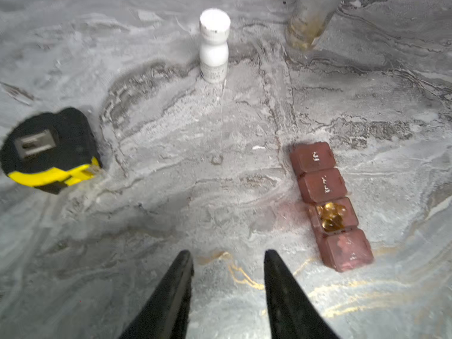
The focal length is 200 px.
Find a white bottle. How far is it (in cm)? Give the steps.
Position in the image: (213, 47)
Edges: (199, 45), (228, 45)
Size in pixels = 228 − 199 = 29 px
True size ≈ 3.1 cm
Distance = focal length × true size ÷ size in pixels = 200 × 3.1 ÷ 29 = 21.4 cm
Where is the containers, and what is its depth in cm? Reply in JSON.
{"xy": [329, 204], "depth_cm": 19.6}
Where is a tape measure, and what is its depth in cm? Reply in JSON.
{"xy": [50, 149], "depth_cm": 17.8}
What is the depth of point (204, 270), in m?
0.184
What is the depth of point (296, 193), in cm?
21.8
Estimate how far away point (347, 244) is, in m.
0.181
